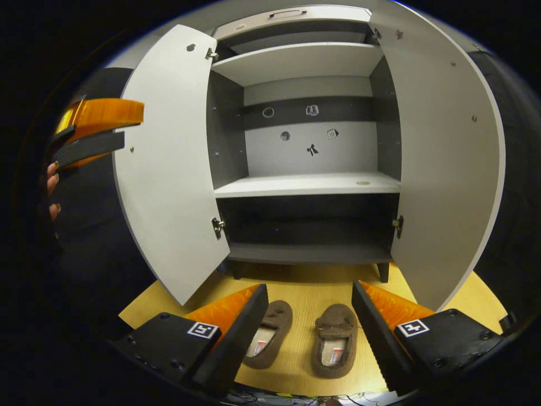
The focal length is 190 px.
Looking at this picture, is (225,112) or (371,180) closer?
(371,180)

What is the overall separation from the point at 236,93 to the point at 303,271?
0.77m

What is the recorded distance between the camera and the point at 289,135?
0.62 m

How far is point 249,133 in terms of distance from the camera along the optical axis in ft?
2.15

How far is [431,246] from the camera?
0.624ft

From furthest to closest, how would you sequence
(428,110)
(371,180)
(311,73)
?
(311,73)
(371,180)
(428,110)

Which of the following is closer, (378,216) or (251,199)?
(378,216)

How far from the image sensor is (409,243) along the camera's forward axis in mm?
272

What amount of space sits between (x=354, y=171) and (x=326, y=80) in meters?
0.42

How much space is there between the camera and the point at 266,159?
0.68m

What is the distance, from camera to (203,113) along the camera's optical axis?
0.39 metres

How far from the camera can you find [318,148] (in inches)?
23.72

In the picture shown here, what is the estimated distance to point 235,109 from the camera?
22.53 inches

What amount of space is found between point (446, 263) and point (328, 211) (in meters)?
0.54

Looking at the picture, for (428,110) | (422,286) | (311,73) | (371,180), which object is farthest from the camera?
(311,73)

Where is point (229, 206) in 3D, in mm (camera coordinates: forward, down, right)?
(544, 10, -129)

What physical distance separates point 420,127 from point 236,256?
0.55m

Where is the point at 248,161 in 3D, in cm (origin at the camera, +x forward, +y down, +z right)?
(69.9, -18.6, -9.1)

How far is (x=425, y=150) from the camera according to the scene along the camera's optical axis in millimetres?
201

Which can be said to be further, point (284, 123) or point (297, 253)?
point (284, 123)

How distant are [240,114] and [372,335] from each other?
74.9cm

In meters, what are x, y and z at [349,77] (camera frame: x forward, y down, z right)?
(0.467, -0.546, 0.257)

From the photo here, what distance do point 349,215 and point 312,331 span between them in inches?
19.78
